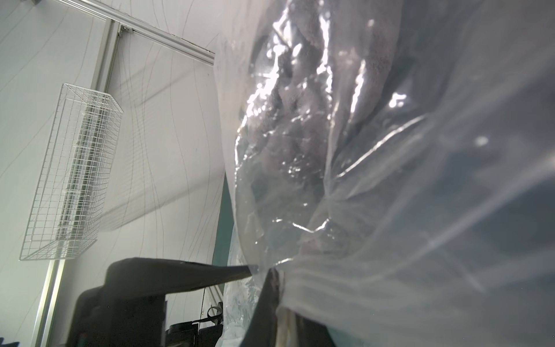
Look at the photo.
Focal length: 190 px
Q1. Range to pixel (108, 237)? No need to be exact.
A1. roughly 59 centimetres

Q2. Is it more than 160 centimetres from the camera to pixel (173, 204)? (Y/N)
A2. N

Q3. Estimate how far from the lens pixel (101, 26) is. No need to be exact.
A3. roughly 59 centimetres

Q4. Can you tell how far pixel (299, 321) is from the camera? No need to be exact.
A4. roughly 6 centimetres

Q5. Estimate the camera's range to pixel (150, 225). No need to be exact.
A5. roughly 64 centimetres

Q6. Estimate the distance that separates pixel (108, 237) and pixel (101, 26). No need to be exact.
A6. roughly 60 centimetres

